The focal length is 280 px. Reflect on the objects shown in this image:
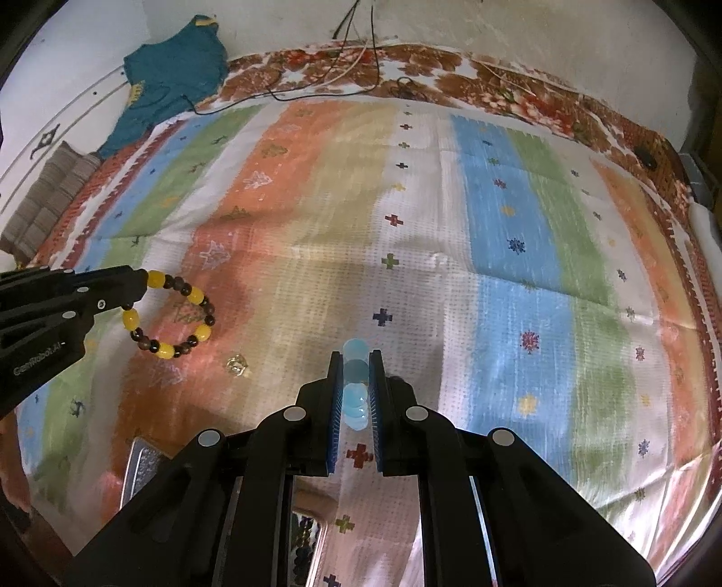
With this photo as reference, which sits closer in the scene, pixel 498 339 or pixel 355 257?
pixel 498 339

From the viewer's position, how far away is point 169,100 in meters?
0.50

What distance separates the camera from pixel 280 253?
0.897 feet

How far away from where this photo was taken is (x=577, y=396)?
0.19 metres

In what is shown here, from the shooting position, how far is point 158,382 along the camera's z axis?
7.89 inches

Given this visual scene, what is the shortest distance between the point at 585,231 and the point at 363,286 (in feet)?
1.08

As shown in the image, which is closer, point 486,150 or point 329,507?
point 329,507

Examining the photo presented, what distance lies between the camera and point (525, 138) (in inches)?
16.15

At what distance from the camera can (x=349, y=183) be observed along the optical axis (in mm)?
325

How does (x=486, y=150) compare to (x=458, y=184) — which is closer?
(x=458, y=184)

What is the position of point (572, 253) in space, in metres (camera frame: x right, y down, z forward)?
(0.266, -0.052, 0.270)

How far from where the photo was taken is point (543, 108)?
18.29 inches

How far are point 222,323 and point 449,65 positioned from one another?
2.586 feet

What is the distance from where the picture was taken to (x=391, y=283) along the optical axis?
0.25m

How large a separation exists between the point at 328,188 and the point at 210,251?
158 mm

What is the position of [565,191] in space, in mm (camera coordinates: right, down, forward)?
(330, -166, 333)

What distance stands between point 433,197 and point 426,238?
6.9 cm

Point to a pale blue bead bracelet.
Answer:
[354, 393]
